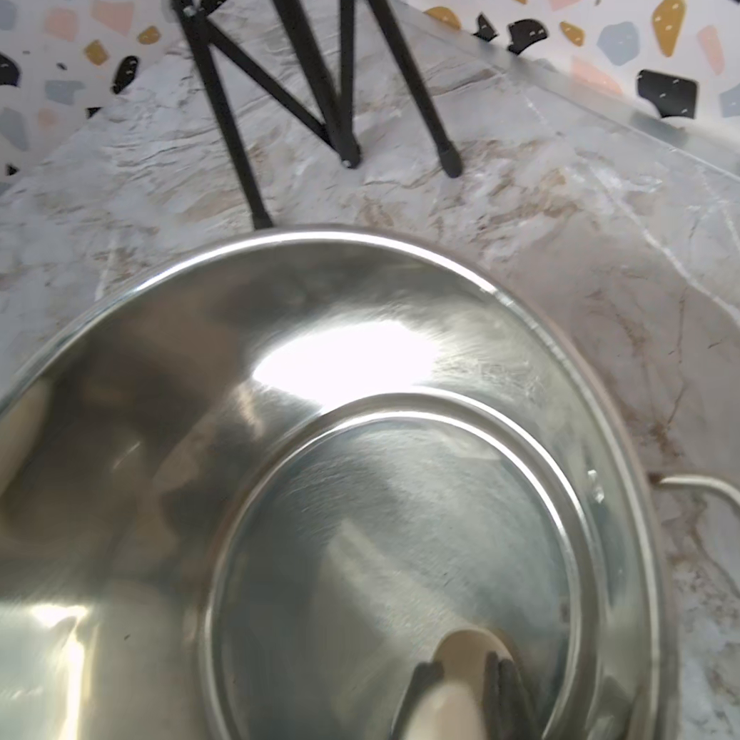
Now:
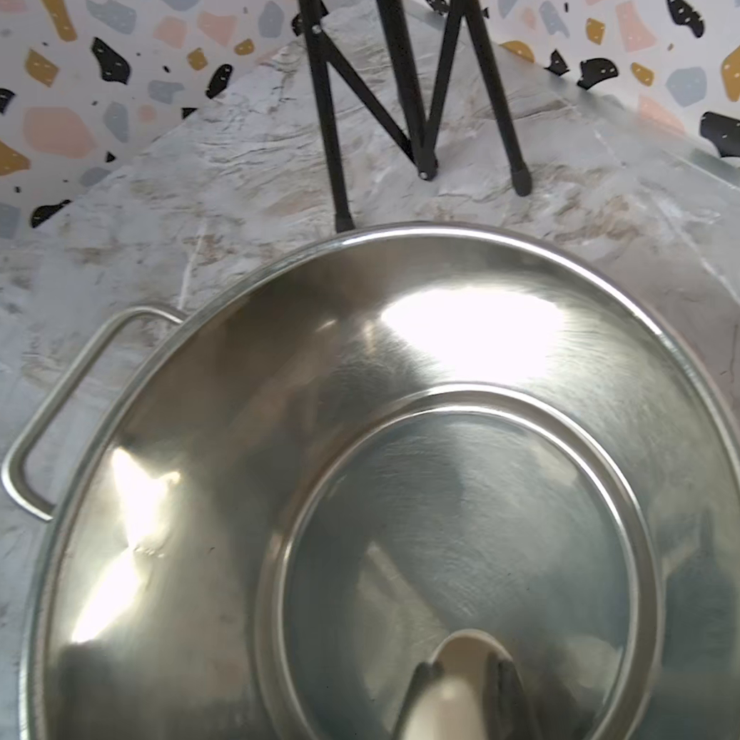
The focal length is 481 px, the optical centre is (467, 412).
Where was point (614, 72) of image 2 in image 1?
[543, 33]
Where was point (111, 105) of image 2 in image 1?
[3, 112]
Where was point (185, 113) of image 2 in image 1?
[90, 113]
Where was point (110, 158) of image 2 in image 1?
[12, 170]
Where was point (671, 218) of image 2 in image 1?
[610, 189]
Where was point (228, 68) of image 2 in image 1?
[133, 59]
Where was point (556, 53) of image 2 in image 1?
[481, 17]
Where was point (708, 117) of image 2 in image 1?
[644, 75]
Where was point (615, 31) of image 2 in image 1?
out of view
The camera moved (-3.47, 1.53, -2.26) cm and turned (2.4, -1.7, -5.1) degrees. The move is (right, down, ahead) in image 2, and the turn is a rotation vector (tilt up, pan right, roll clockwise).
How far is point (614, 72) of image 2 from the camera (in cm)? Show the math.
Same point in image 1: (543, 33)
Lens distortion: small, but non-square pixels can throw off triangulation
Depth: about 47.9 cm
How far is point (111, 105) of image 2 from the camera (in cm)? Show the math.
Same point in image 1: (3, 112)
Lens distortion: small, but non-square pixels can throw off triangulation
Depth: about 55.0 cm
